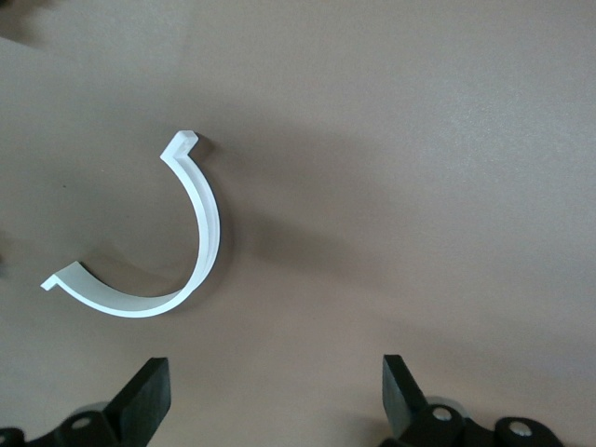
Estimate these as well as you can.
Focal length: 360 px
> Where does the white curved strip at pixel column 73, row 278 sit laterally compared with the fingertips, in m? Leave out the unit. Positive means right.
-0.189
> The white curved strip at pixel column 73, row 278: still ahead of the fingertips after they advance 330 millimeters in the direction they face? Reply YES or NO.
NO
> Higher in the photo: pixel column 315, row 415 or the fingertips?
the fingertips
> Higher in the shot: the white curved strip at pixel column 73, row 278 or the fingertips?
the white curved strip at pixel column 73, row 278
